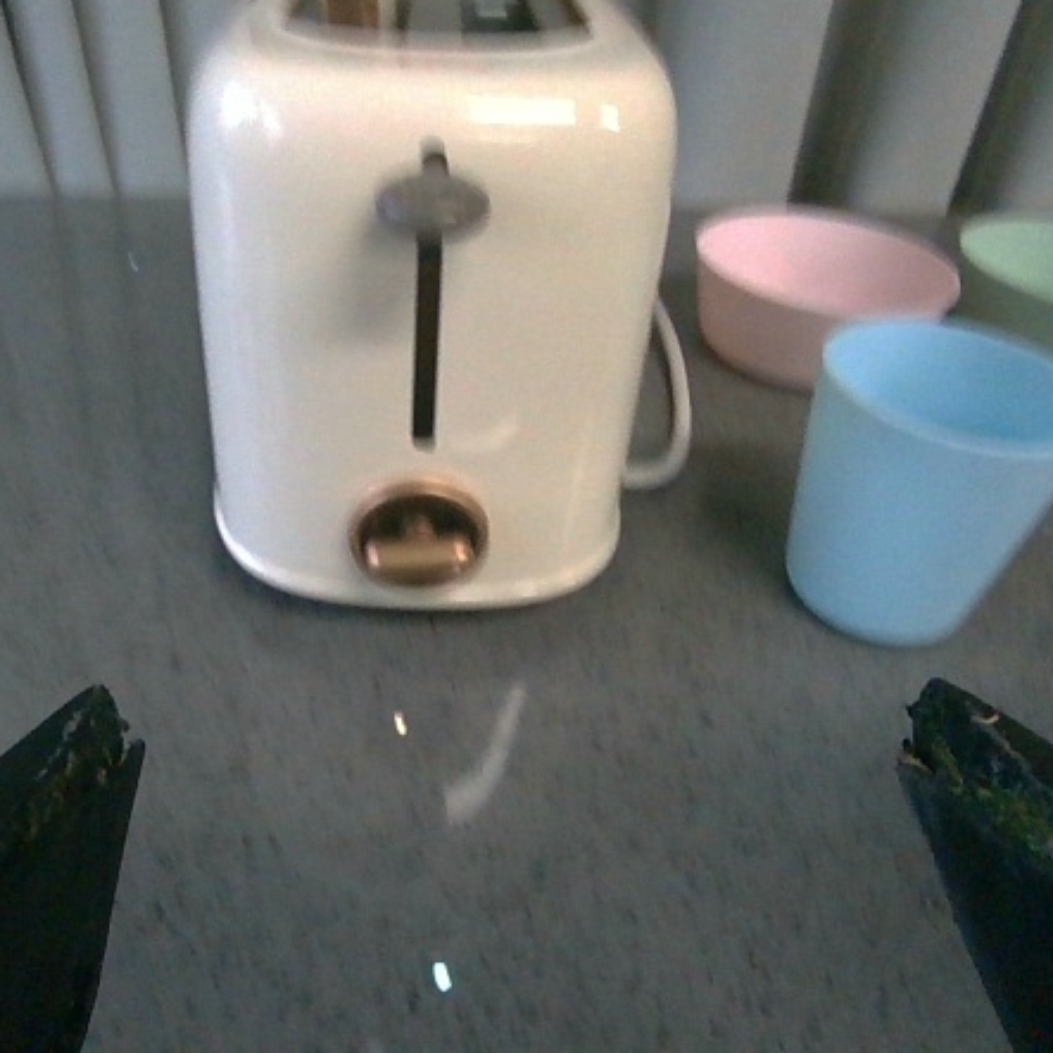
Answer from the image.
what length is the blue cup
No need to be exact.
0.10 meters.

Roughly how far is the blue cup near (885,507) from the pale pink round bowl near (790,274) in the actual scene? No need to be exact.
0.26 meters.

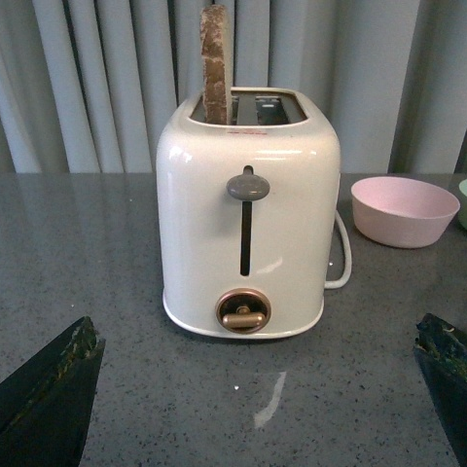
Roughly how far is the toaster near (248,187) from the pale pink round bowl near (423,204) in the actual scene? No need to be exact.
0.36 meters.

